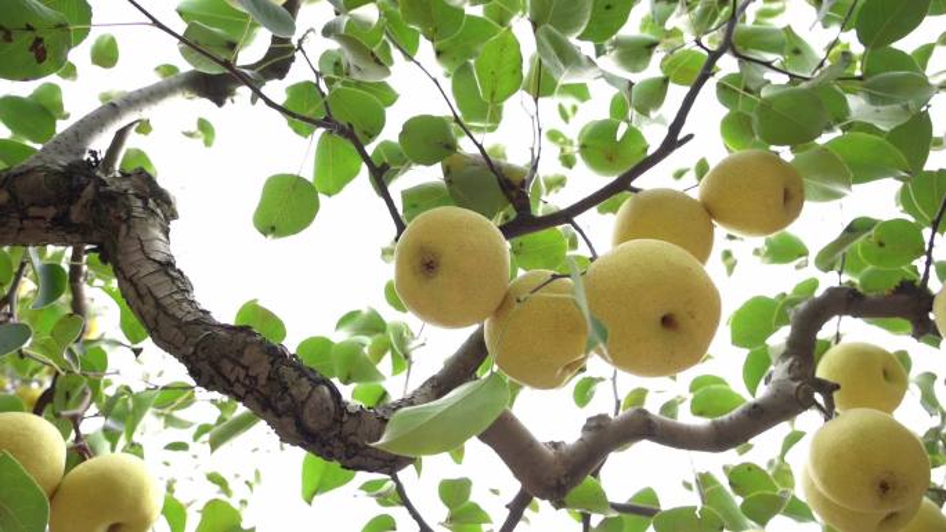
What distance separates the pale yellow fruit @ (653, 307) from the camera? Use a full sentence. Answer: The pale yellow fruit @ (653, 307) lies at roughly 68.6 cm from the camera.
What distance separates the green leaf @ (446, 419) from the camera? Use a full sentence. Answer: The green leaf @ (446, 419) lies at roughly 60.9 cm from the camera.
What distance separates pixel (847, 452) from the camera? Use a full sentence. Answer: Pixel (847, 452) lies at roughly 84.9 cm from the camera.
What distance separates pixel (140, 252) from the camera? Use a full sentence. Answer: Pixel (140, 252) lies at roughly 82.0 cm from the camera.
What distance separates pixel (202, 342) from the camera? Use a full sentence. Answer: Pixel (202, 342) lies at roughly 74.8 cm from the camera.
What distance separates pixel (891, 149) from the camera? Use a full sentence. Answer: Pixel (891, 149) lies at roughly 85.5 cm from the camera.
